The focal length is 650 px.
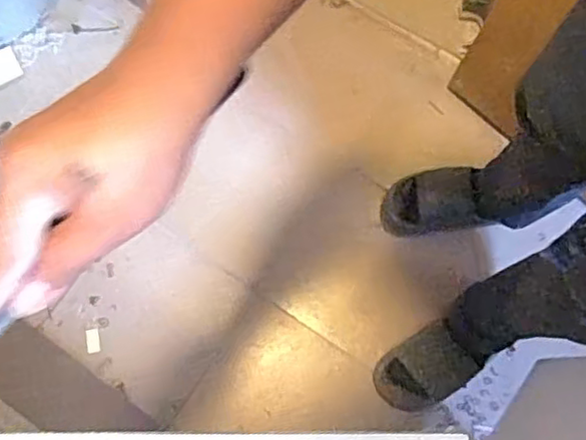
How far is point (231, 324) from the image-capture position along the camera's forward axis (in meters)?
1.221

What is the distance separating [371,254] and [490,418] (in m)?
0.355

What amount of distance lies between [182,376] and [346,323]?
319mm

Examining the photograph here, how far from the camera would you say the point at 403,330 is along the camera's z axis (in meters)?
1.250

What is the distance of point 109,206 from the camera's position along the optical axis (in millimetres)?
274

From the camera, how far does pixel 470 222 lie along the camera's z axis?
1.219 m

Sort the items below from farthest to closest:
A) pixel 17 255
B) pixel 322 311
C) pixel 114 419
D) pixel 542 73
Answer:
pixel 322 311 > pixel 114 419 > pixel 542 73 > pixel 17 255

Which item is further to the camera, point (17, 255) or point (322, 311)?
point (322, 311)

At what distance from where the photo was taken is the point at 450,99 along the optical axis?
1.321 m

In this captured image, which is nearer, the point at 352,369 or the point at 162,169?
the point at 162,169

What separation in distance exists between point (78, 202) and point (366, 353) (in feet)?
3.358

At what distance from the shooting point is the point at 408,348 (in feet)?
3.824

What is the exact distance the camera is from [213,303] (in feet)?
3.998

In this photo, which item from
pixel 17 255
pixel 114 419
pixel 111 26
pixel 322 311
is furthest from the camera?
pixel 111 26

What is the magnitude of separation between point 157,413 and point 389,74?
783 mm

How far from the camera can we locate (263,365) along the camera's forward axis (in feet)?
3.983

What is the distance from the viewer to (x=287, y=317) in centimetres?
123.4

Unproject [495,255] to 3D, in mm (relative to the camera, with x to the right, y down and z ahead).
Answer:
(378, 65, 1251)

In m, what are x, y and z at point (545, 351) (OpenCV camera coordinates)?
(0.430, 0.224, 1.150)

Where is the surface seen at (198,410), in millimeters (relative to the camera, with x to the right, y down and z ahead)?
(-168, 339, 1168)

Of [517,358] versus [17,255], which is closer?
[17,255]

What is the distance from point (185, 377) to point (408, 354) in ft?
1.306

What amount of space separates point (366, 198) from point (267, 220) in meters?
0.200
